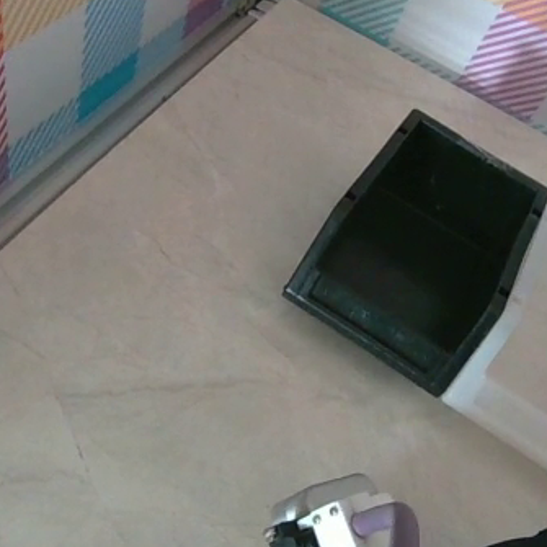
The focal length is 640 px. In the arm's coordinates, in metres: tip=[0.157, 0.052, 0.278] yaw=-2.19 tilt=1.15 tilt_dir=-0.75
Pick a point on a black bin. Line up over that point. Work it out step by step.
Black bin: pixel (422, 249)
Spot straight below the gripper: below the image
Offset right in the image ≈ 0.204 m
Offset up in the image ≈ 0.296 m
Image right, in the arm's axes = (cos(yaw), sin(yaw)) = (cos(-2.19), sin(-2.19)) = (-0.580, -0.814)
Image up, in the arm's axes = (-sin(yaw), cos(yaw)) = (0.814, -0.580)
Move = offset right * image right + offset up * image up = 0.204 * (-0.580, -0.814) + 0.296 * (0.814, -0.580) = (0.123, -0.338) m
New position = tip + move = (0.157, 0.052) + (0.123, -0.338) = (0.280, -0.286) m
Distance to move = sqrt(0.123^2 + (-0.338)^2) = 0.360 m
Lined up before moving (within 0.02 m)? 0.360 >= 0.02, so no
